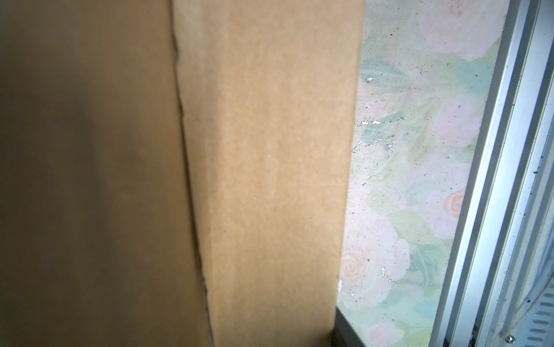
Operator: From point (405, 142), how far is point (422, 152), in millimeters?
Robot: Approx. 21 mm
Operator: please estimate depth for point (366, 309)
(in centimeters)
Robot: Approx. 24.3 cm
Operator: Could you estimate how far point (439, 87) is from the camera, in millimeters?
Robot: Approx. 201 mm
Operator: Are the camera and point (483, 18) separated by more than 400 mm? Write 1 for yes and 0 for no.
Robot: 0
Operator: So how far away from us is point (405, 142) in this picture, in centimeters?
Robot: Approx. 21.1 cm
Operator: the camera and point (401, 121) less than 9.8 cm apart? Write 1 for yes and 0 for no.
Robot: 0
